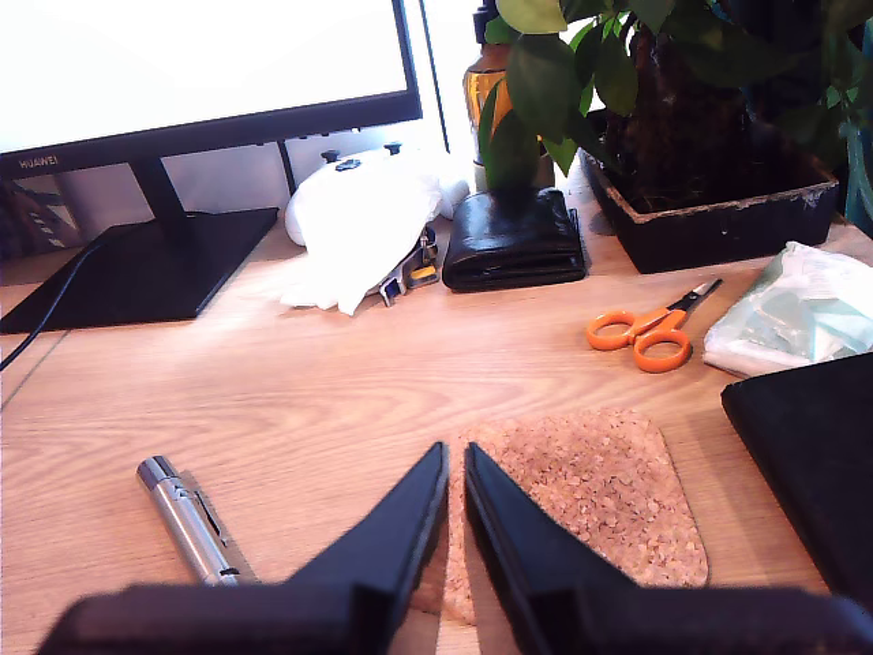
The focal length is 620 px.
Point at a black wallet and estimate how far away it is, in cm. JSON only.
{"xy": [516, 239], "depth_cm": 42.9}
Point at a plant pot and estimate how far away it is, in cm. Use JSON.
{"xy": [714, 210], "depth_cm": 38.9}
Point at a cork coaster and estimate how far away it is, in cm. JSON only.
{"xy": [587, 498], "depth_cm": 26.6}
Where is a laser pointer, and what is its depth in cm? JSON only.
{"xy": [191, 521], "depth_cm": 27.3}
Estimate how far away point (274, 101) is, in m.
0.40
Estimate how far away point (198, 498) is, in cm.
29.2
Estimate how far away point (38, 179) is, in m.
0.60
